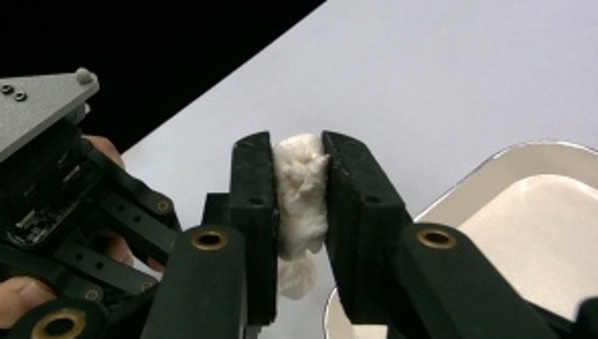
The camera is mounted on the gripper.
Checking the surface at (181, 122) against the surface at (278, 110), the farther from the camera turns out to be the surface at (181, 122).
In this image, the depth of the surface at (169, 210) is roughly 20 cm.
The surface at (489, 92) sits 29 cm from the camera.
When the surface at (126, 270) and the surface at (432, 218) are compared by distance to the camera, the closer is the surface at (126, 270).
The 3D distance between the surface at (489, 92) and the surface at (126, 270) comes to 24 cm.
